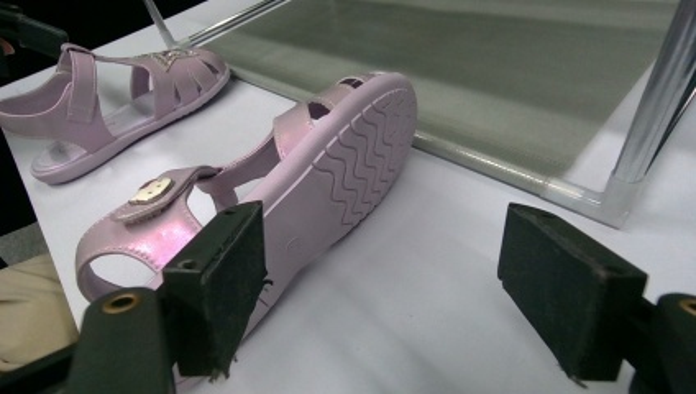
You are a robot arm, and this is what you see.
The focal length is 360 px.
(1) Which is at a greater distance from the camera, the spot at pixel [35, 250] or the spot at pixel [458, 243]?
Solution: the spot at pixel [35, 250]
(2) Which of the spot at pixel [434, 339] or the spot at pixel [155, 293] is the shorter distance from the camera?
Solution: the spot at pixel [155, 293]
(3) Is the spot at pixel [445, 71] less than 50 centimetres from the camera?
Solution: yes
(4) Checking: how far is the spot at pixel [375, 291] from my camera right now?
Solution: around 16 centimetres
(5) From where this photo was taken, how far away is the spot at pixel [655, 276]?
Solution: around 14 centimetres
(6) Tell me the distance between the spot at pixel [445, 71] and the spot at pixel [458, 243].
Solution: around 16 centimetres
